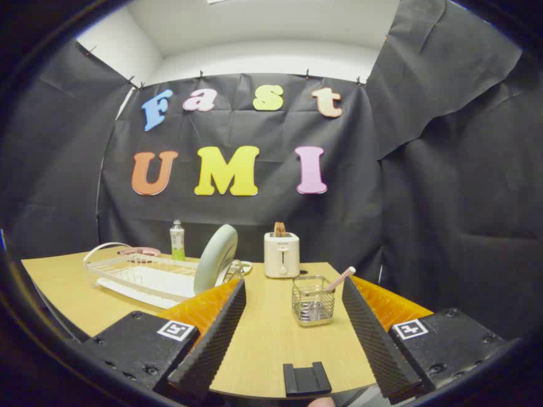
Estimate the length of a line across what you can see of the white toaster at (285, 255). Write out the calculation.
True size ≈ 11.7 cm
Edge pixels: (264, 255), (299, 255)
Apparent size = 299 - 264 = 35 px
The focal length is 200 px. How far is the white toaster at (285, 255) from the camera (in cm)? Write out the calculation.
Distance = focal length · true size / apparent size = 200 · 11.7 / 35 = 66.9 cm
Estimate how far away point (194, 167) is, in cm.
99.1
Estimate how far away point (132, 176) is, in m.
0.910
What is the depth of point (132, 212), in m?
0.884
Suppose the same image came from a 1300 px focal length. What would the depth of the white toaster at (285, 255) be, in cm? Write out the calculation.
Distance = focal length · true size / apparent size = 1300 · 11.7 / 35 = 434.6 cm
